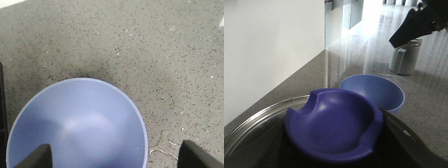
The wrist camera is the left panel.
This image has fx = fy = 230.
Input: I'm aiming for the light blue bowl at x=78, y=143: left or right from here?
Output: left
Input: How far forward must the end effector still travel before its fingertips draw level with the light blue bowl at x=78, y=143?
Output: 17.0 cm
